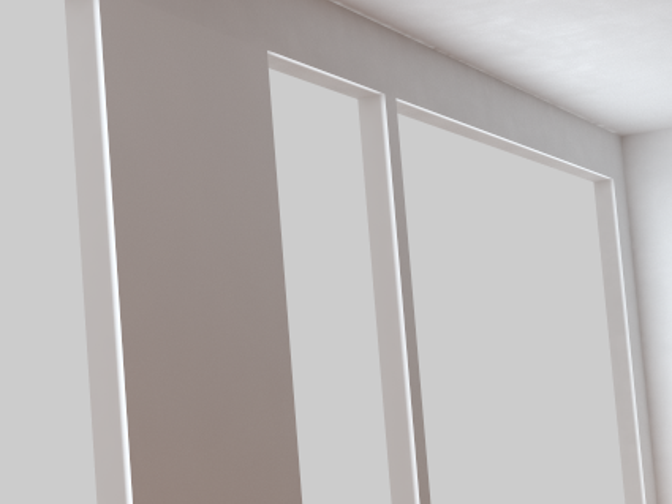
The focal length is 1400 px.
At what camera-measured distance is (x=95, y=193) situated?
137 inches

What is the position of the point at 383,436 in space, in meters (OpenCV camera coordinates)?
(0.30, 1.16, 8.72)

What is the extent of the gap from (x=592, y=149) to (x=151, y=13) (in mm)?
3619

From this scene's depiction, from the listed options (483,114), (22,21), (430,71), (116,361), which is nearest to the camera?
(116,361)

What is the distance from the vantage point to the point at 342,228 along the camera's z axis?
8921 millimetres

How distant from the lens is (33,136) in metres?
8.46

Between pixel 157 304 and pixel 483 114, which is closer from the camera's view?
pixel 157 304

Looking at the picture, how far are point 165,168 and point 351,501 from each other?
529 centimetres

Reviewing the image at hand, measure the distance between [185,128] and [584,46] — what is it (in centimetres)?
220

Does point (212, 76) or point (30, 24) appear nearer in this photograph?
point (212, 76)

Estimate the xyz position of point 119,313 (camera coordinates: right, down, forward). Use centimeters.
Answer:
(-52, 15, 341)

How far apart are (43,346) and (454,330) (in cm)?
253

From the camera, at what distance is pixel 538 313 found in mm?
8829

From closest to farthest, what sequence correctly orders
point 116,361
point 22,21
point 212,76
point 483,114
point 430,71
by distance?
point 116,361, point 212,76, point 430,71, point 483,114, point 22,21

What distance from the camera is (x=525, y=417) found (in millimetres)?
8717

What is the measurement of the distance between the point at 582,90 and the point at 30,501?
4.09m

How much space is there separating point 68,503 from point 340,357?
1885 mm

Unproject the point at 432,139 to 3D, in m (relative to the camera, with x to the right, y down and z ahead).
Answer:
(0.62, -0.71, 8.93)

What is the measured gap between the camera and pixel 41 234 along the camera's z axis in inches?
333

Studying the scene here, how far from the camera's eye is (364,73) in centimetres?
475

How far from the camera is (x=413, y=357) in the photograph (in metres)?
4.80

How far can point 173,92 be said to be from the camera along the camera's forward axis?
3.73m

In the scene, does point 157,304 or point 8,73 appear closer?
point 157,304
